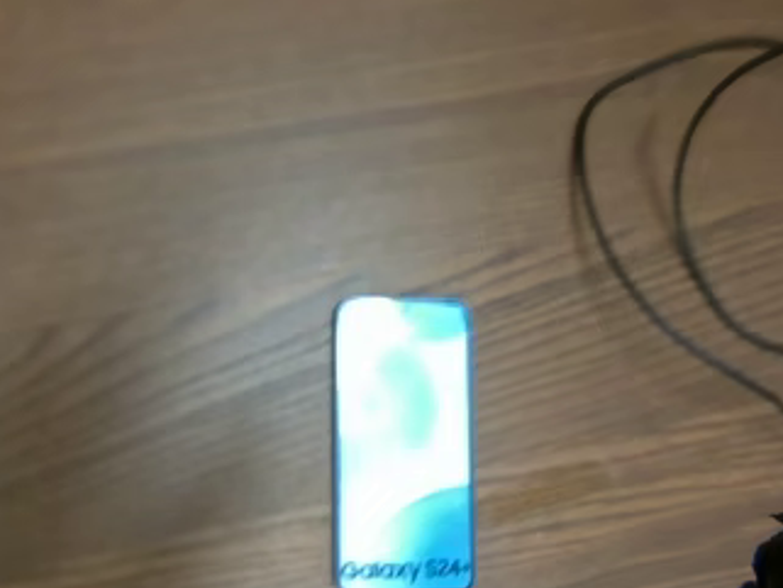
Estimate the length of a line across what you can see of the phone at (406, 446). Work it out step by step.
True size: about 7.6 cm
Opposite edges: (335, 446), (471, 446)
Apparent size = 471 - 335 = 136 px
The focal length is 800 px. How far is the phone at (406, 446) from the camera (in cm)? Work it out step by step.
Depth = focal length * true size / apparent size = 800 * 7.6 / 136 = 44.7 cm
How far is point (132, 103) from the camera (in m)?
0.441
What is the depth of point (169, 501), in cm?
41.4
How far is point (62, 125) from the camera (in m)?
0.433
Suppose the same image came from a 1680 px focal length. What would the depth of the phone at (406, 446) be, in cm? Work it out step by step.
Depth = focal length * true size / apparent size = 1680 * 7.6 / 136 = 93.9 cm
